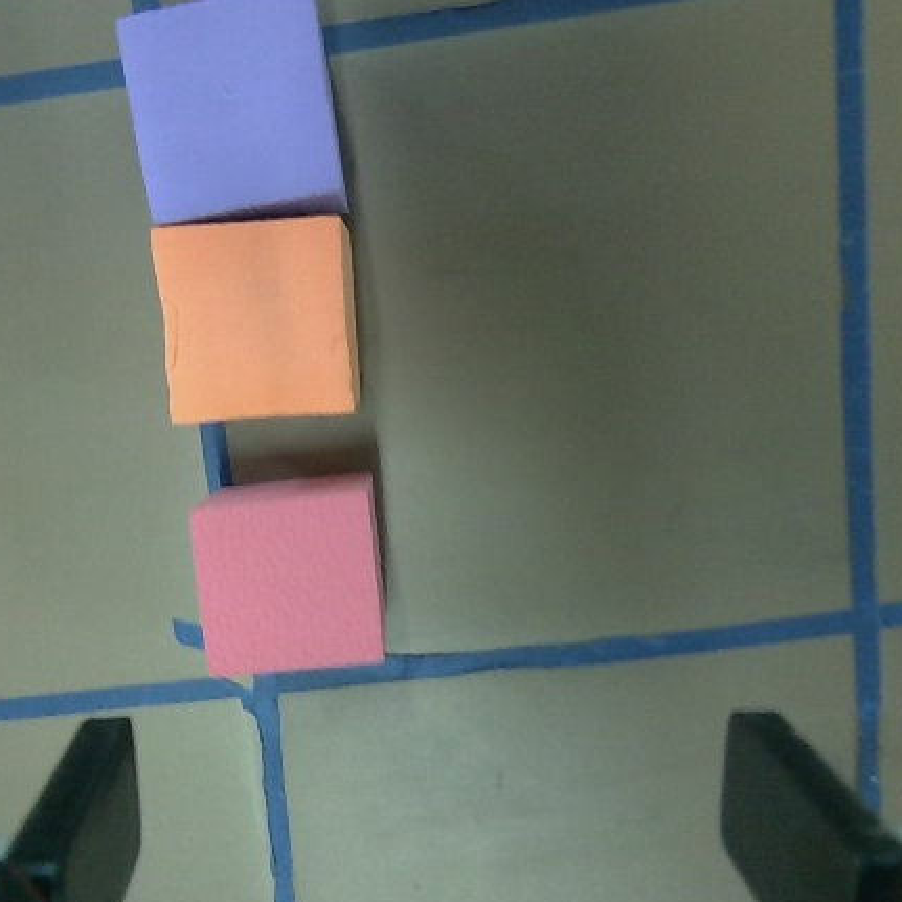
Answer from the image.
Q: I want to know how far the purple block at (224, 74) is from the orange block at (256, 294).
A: roughly 6.4 centimeters
